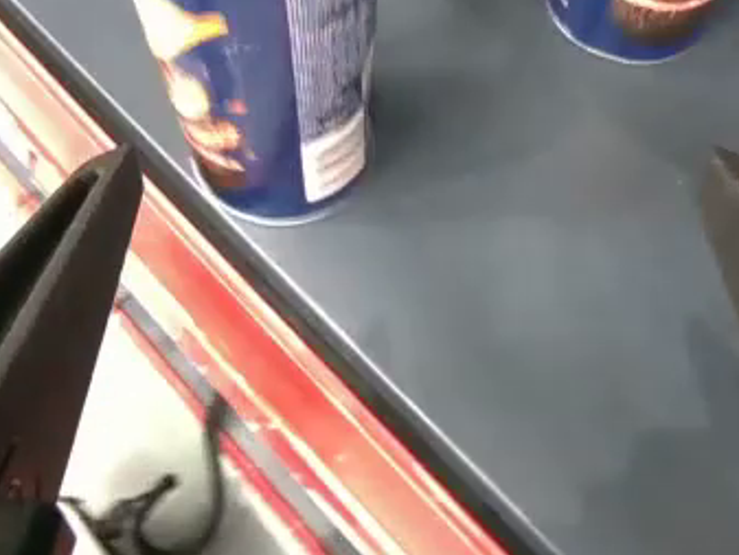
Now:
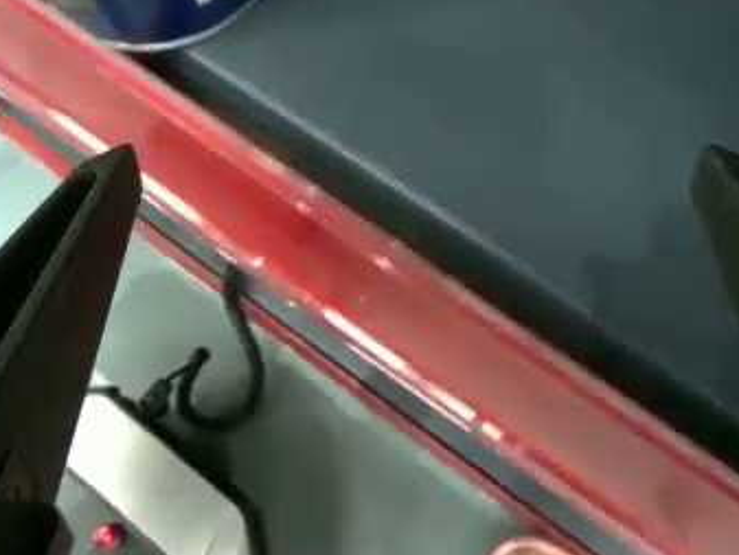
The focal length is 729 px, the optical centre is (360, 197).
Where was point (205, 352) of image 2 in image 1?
[171, 479]
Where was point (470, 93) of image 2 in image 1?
[520, 388]
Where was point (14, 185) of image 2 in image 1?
hidden
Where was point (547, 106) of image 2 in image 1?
[577, 411]
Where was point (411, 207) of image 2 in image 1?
[464, 472]
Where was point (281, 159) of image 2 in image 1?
[368, 408]
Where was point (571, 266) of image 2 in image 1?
[580, 548]
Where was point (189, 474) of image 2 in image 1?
out of view
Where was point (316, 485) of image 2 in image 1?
out of view
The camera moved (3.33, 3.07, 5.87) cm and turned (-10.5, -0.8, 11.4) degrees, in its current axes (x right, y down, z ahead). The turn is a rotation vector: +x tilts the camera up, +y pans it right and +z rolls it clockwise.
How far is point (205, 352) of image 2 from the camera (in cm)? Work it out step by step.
In image 1: (171, 479)
Lens distortion: small
Without the rotation = (171, 479) rotated by (10.5, 0.8, -11.4) degrees = (235, 363)
Parallax in x = 235 - 205 = 30 px
Pixels from centre = 235 - 360 = -125 px
Depth = (focal length * move right - pixels from centre * move ahead) / parallax = (729 * 3.33 - (-125) * 5.87) / 30 = (2427.57 - (-733.75)) / 30 = 3161.32 / 30 = 105.4 cm
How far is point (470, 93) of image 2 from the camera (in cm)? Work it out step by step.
In image 1: (520, 388)
Lens distortion: small
Without the rotation = (520, 388) rotated by (10.5, 0.8, -11.4) degrees = (547, 216)
Parallax in y = 216 - 93 = 123 px
Pixels from centre = 216 - 197 = 19 px
Depth = (focal length * move down - pixels from centre * move ahead) / parallax = (729 * 3.07 - 19 * 5.87) / 123 = (2238.03 - 111.53) / 123 = 2126.5 / 123 = 17.3 cm
